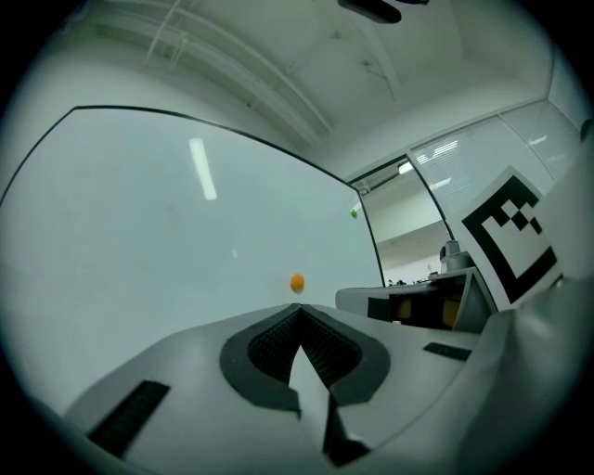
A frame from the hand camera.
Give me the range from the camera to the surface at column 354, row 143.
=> 1482 mm
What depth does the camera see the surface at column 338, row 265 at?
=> 339 mm
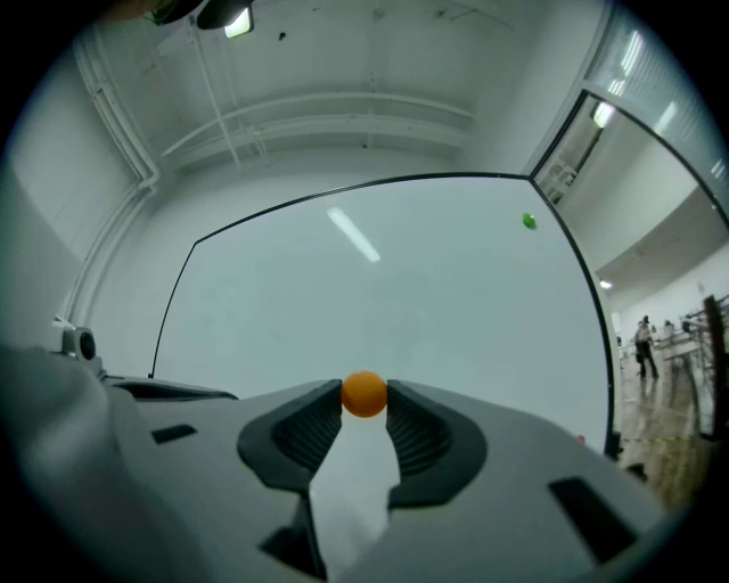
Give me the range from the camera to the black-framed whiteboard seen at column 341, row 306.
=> 260 mm
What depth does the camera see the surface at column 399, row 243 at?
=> 284 mm
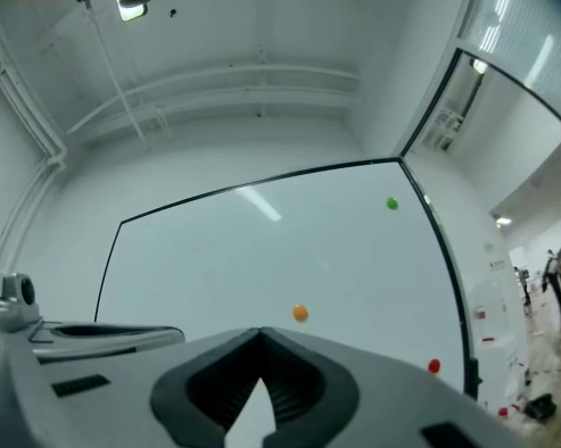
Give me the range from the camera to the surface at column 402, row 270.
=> 329 mm
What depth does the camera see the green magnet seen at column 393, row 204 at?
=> 410 mm
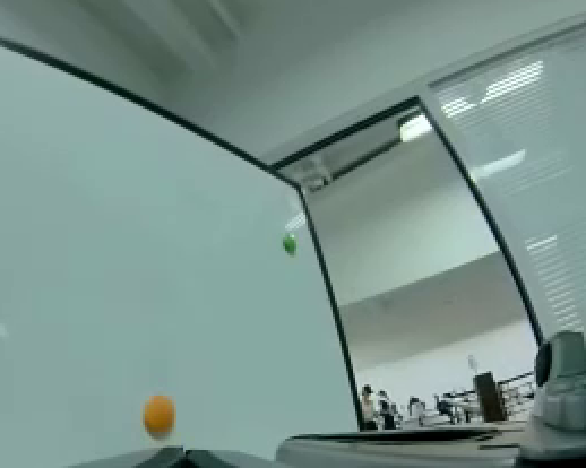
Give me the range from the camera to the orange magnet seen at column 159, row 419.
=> 235 mm
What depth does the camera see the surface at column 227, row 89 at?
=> 1922 mm
